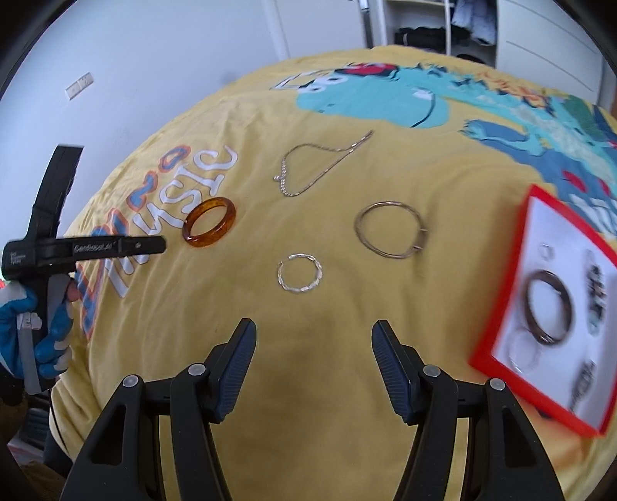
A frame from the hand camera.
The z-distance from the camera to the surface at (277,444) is 0.134 meters.
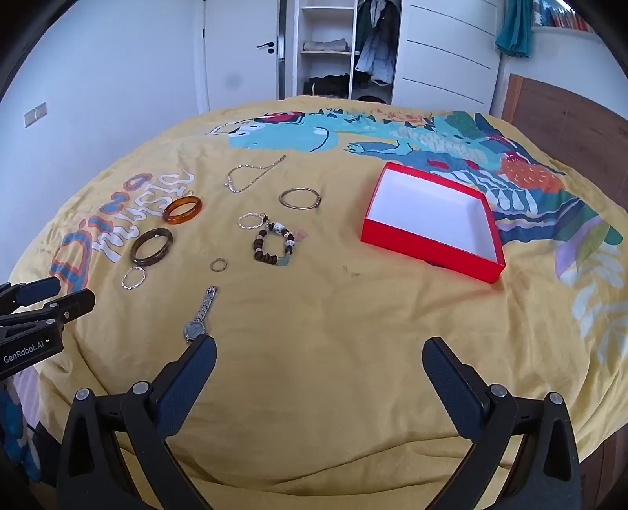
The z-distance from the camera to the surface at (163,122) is 1.483 meters.
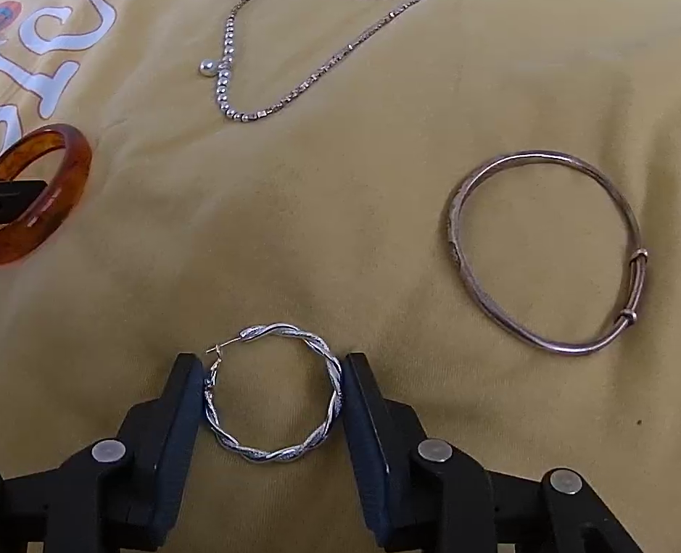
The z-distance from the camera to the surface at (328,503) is 0.097 meters.
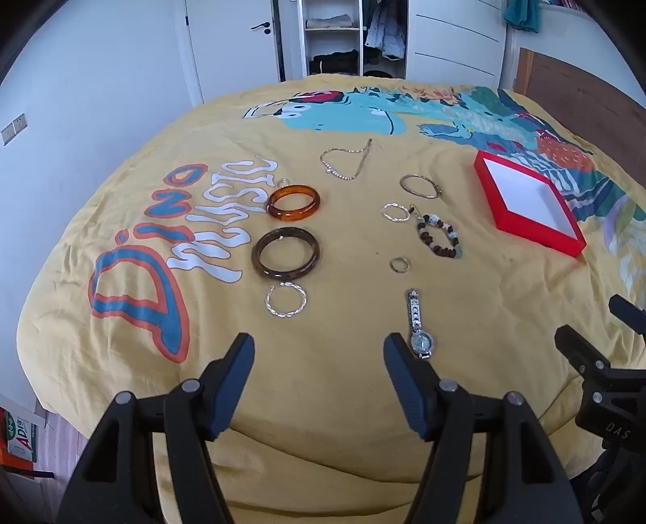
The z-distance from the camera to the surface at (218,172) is 0.401 meters.
